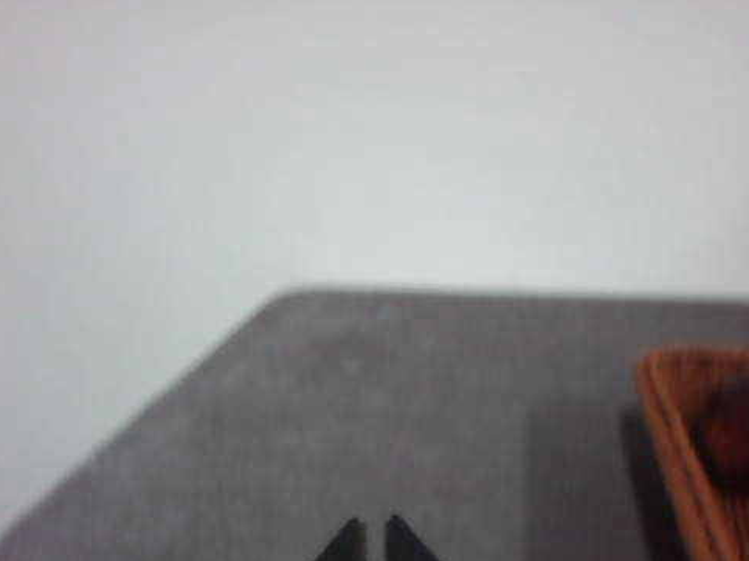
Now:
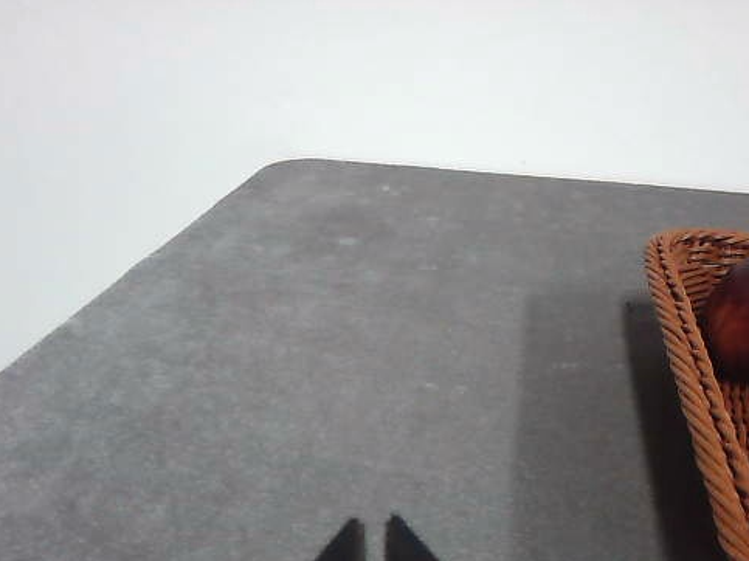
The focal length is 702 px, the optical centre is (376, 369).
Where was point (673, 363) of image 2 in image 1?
[670, 483]
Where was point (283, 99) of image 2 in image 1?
[286, 236]
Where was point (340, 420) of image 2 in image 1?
hidden
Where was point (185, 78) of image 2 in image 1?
[195, 221]
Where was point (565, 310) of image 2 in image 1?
[564, 427]
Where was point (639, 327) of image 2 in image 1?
[638, 439]
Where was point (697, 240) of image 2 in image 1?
[684, 358]
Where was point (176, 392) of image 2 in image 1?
[188, 529]
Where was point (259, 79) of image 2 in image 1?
[264, 219]
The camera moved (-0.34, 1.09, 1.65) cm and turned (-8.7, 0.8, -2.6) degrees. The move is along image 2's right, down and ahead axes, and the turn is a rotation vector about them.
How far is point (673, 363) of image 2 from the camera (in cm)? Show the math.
In image 1: (670, 483)
Lens distortion: small
Corrected for the turn = (670, 483) rotated by (8.7, -0.8, 2.6) degrees = (651, 388)
Disparity in y = 388 - 363 = 25 px
Pixels from centre = 388 - 369 = 19 px
Depth = (focal length * move down - pixels from centre * move ahead) / disparity = (702 * 1.09 - 19 * 1.65) / 25 = (765.18 - 31.35) / 25 = 733.83 / 25 = 29.4 cm
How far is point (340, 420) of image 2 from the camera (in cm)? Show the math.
In image 1: hidden, so can't triangulate
Estimated depth ≈ 34.9 cm
